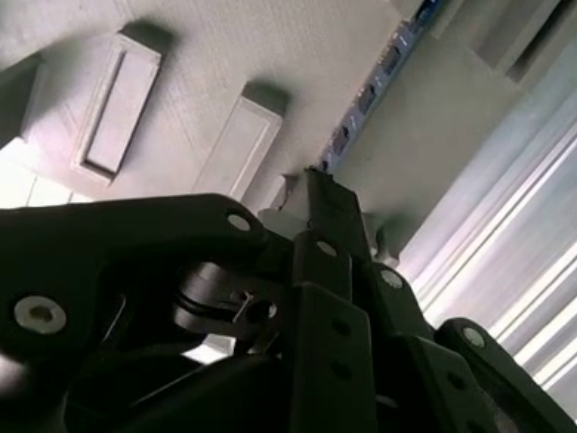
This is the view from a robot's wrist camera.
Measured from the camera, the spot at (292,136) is 22.8 cm away.
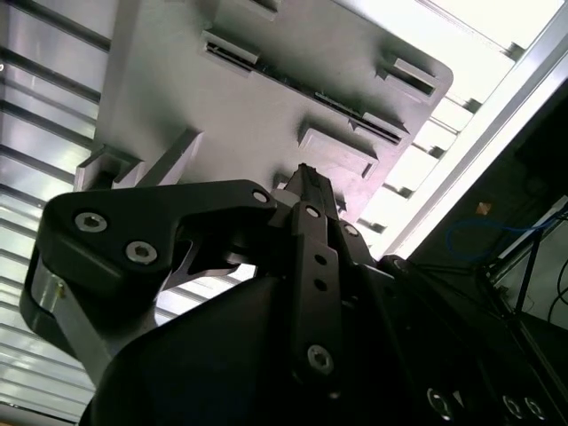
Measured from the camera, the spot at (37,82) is 25.7 cm away.
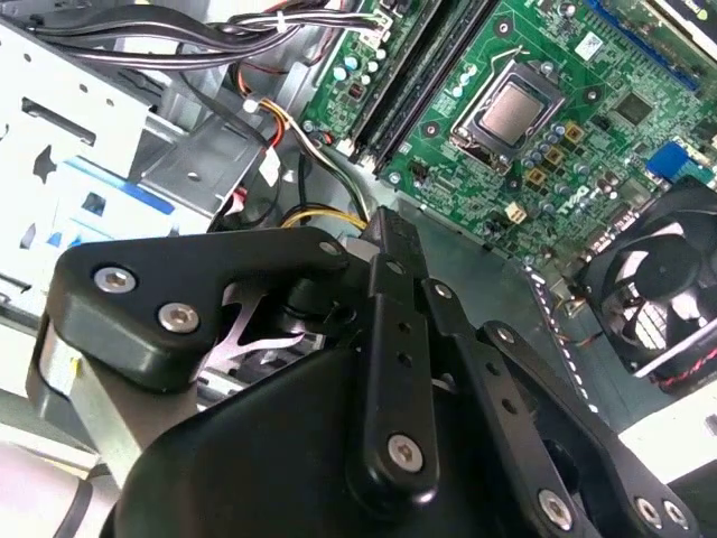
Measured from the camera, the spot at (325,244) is 12.3 cm away.
